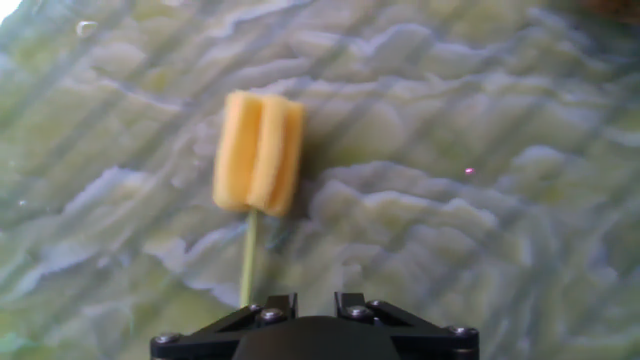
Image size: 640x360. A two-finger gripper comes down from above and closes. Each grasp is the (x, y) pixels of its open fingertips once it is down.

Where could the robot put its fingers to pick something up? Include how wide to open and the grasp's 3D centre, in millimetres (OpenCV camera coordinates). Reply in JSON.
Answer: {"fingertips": [[202, 195], [309, 210]], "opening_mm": 70, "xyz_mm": [-43, 18, 291]}

